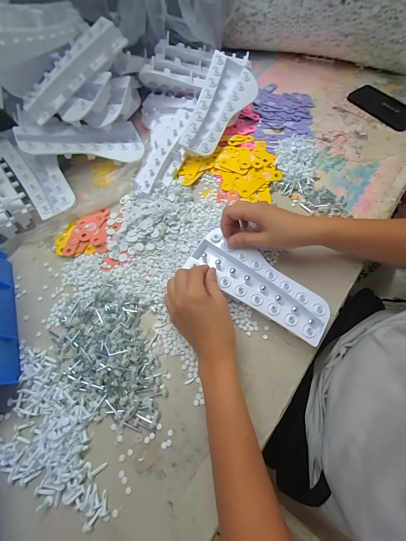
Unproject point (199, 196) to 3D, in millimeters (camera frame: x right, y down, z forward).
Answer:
(-6, -152, 480)

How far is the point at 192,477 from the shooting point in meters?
0.30

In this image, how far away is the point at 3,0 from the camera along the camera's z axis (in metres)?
0.37

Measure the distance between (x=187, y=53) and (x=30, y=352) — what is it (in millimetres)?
686

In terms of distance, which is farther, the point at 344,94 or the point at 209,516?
the point at 344,94

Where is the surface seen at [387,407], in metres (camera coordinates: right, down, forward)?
(0.213, 0.159, 0.270)

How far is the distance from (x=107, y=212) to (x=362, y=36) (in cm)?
73.1

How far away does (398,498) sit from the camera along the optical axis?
19.6cm

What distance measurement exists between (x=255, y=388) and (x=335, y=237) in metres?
0.25

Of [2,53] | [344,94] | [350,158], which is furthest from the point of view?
[344,94]

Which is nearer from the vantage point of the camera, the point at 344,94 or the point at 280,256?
the point at 280,256

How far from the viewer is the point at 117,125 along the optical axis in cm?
52.5

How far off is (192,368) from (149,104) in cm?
59.6

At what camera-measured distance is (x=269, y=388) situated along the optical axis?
331mm

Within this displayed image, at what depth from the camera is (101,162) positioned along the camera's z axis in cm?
51.2

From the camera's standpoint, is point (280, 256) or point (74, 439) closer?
point (74, 439)

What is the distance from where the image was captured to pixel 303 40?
0.61 m

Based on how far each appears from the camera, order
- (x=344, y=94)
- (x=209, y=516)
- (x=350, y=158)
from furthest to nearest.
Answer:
(x=344, y=94)
(x=350, y=158)
(x=209, y=516)

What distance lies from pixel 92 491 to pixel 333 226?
479mm

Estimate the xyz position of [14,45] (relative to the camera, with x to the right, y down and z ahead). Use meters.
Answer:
(-0.303, -0.363, 0.375)

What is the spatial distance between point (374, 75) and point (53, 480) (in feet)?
3.55

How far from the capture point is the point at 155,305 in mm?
384

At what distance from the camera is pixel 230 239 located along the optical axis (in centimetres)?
37.6
